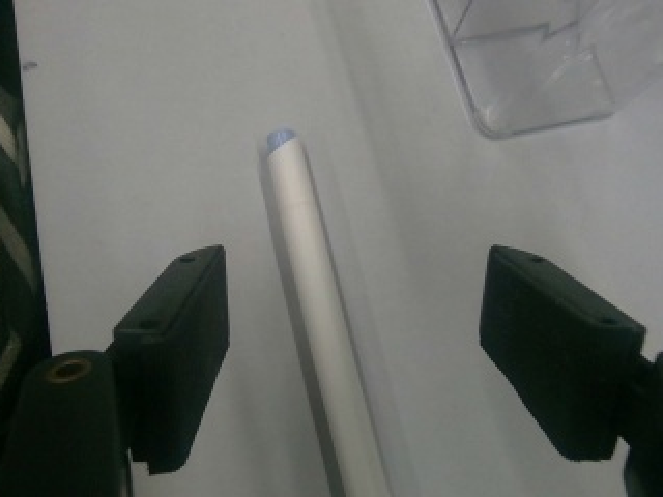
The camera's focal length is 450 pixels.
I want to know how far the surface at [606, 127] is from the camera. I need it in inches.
The camera is 7.2 inches from the surface at [606, 127].

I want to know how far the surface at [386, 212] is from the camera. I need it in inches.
The camera is 6.4 inches from the surface at [386, 212].

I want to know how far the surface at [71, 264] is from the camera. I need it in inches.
The camera is 5.8 inches from the surface at [71, 264].

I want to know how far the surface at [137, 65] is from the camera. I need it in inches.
The camera is 6.5 inches from the surface at [137, 65].

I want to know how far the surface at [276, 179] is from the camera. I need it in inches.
The camera is 6.0 inches from the surface at [276, 179].

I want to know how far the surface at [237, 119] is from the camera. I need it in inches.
The camera is 6.5 inches from the surface at [237, 119].

